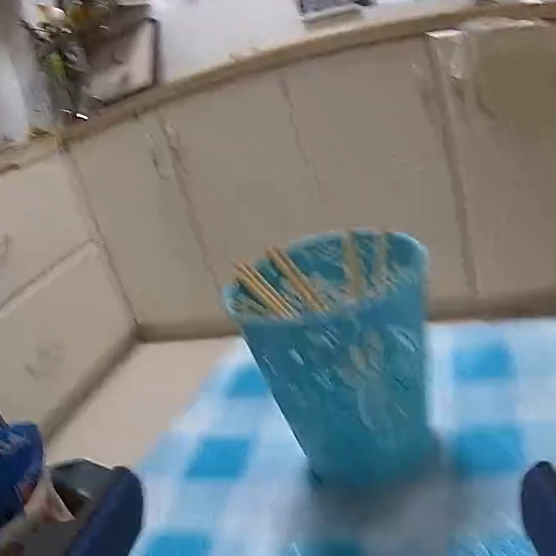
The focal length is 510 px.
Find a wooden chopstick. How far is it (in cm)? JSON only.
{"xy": [280, 257], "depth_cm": 38.2}
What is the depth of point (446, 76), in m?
1.020
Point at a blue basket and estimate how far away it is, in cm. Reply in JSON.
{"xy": [349, 369], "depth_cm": 30.4}
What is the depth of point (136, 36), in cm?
158.8
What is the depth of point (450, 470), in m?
0.368
